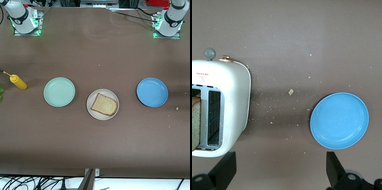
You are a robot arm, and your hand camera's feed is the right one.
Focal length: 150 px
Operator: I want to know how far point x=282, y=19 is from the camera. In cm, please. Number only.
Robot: 45.9
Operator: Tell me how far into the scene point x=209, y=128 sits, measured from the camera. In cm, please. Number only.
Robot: 36.4
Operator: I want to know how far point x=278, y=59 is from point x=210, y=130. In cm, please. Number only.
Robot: 27.4
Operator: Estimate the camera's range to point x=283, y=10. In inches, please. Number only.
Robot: 17.9
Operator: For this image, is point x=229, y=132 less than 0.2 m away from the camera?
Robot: No.
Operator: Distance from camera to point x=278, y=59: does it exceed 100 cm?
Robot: No.
